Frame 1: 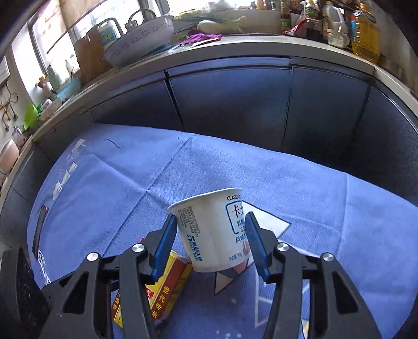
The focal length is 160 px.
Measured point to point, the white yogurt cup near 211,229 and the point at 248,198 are 3.1 inches apart.
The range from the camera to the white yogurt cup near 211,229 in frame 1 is 4.2 inches.
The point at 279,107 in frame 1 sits 18.9 inches from the camera.
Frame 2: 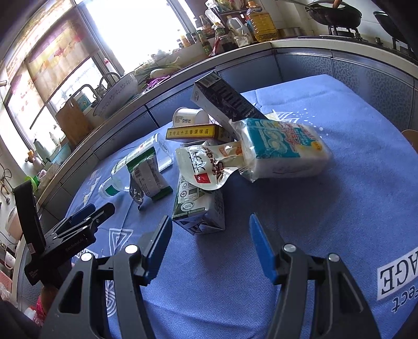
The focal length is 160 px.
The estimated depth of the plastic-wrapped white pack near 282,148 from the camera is 5.5 inches.
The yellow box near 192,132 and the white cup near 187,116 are 3.3 inches apart.
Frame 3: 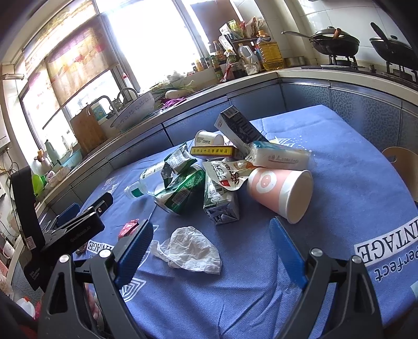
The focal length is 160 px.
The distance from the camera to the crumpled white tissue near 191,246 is 8.6 inches.
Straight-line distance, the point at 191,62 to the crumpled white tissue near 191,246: 56.5 inches.
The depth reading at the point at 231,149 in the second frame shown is 8.0 inches.
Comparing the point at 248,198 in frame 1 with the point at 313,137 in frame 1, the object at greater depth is the point at 313,137 in frame 1.
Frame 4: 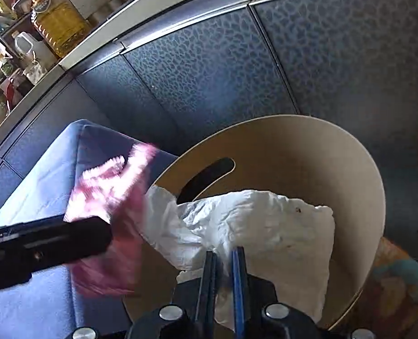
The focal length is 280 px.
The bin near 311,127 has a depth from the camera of 8.4 inches.
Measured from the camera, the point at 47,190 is 11.4 inches away.
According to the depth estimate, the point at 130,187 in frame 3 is 15.3 inches from the camera.
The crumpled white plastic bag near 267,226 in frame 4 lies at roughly 4.6 inches from the camera.
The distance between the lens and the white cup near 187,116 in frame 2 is 12.5 inches.
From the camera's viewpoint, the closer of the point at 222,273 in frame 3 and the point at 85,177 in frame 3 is the point at 222,273 in frame 3.
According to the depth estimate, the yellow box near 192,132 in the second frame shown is 10.0 inches from the camera.
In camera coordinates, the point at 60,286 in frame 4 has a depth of 6.6 inches.
